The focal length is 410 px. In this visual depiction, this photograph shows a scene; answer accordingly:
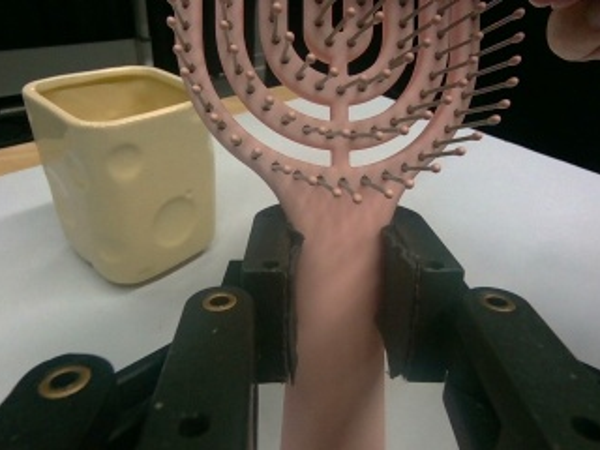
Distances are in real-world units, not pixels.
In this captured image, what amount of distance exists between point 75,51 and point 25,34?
15.6 centimetres

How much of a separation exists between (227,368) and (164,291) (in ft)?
0.700

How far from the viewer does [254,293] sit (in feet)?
0.247

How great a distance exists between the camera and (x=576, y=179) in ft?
1.435

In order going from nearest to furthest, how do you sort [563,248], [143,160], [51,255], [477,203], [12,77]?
[143,160]
[51,255]
[563,248]
[477,203]
[12,77]

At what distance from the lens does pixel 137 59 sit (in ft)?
5.353

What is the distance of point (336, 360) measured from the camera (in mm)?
89

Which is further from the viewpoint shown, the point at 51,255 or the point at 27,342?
the point at 51,255

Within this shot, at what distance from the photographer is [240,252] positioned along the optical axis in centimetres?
29.2

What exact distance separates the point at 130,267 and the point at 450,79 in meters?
0.212

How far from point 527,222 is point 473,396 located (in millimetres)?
343

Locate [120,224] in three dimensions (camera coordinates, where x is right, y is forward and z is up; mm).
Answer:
(-97, 219, 1)

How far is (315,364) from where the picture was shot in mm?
91

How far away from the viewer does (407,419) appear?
0.203 m

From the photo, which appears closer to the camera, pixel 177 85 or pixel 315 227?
pixel 315 227

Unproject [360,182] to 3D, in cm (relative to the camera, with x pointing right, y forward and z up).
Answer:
(1.3, 8.8, 0.9)

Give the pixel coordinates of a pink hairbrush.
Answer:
(340, 120)

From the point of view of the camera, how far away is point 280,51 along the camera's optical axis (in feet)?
0.266
